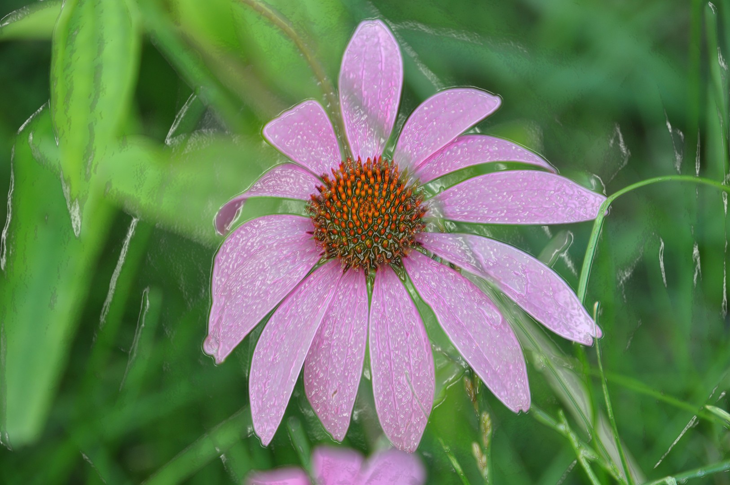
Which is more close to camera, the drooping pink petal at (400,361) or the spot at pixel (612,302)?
The drooping pink petal at (400,361)
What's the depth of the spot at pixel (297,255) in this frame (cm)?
Roughly 17.8cm
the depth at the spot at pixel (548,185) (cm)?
Roughly 16.2cm
